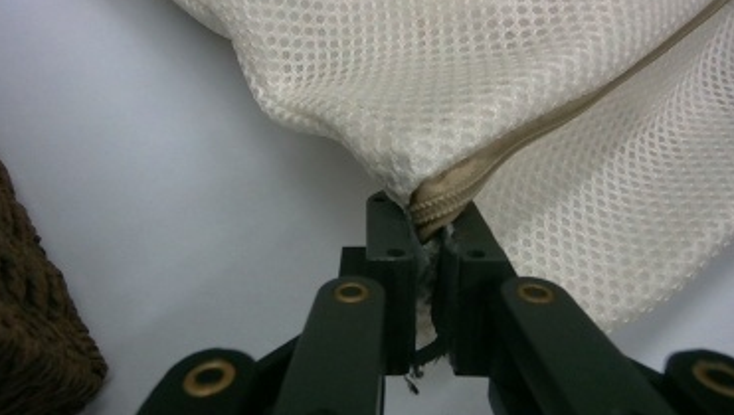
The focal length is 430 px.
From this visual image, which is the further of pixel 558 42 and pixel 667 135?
pixel 667 135

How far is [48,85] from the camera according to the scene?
0.559 feet

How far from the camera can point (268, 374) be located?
0.208 ft

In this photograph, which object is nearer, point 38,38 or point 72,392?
point 72,392

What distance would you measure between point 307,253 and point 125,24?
0.142 meters

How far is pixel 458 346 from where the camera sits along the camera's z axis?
79 mm

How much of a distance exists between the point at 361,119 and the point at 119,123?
4.63 inches

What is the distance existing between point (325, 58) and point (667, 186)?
122 mm

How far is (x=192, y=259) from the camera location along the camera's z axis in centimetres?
14.2

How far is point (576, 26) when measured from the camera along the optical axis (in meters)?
0.126

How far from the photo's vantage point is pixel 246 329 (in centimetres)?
13.2

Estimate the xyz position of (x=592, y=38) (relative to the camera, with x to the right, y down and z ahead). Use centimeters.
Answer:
(6.7, -5.0, 12.3)

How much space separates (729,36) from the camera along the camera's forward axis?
176 millimetres

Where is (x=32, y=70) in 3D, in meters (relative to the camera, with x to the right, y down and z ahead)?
(-0.134, -0.055, 0.174)

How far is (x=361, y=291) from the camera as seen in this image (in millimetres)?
74

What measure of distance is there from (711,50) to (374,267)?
0.189 meters

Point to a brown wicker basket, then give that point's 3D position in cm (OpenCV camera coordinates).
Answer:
(12,323), at (-7.0, 2.3, 8.8)

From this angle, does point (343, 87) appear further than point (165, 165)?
No
